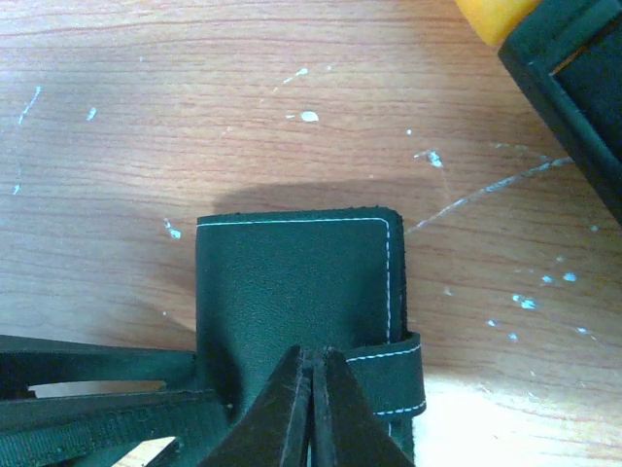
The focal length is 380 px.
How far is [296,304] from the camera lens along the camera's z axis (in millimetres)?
123

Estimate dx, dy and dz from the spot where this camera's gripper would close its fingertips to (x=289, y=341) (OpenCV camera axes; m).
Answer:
(-0.008, 0.003, 0.028)

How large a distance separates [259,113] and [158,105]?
4.8cm

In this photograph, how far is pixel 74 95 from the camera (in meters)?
0.176

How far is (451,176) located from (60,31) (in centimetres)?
19.1

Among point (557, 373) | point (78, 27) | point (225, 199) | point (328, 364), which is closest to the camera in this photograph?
point (328, 364)

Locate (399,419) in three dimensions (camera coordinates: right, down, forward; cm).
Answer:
(2.6, 5.5, 11.1)

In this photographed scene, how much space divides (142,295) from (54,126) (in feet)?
0.304

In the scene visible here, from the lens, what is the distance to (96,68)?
6.82 inches

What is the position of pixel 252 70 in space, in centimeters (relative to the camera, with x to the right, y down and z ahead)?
(-2.4, -6.5, 15.3)

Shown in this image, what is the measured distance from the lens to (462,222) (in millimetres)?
130

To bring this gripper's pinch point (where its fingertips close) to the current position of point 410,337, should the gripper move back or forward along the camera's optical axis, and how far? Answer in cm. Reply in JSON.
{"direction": "forward", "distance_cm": 2.1}

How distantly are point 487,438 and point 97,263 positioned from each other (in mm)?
168

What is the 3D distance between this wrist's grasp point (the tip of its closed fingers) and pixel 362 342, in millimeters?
26

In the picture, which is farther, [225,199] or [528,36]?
[225,199]

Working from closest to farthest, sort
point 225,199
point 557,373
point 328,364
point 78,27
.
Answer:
1. point 328,364
2. point 557,373
3. point 225,199
4. point 78,27

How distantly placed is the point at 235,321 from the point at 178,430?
0.119 feet

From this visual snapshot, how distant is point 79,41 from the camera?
6.95 inches

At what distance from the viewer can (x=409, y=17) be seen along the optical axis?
138 mm

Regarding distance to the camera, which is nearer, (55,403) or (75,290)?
(55,403)

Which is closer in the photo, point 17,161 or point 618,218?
point 618,218

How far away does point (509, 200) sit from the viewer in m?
0.126

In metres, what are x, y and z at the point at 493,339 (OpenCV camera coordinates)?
(0.061, 0.036, 0.126)

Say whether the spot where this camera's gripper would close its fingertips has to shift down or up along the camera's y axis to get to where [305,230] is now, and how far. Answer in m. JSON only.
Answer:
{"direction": "up", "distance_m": 0.033}

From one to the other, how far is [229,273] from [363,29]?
4.04 inches

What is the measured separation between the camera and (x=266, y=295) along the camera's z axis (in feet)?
0.413

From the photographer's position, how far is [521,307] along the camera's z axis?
124 millimetres
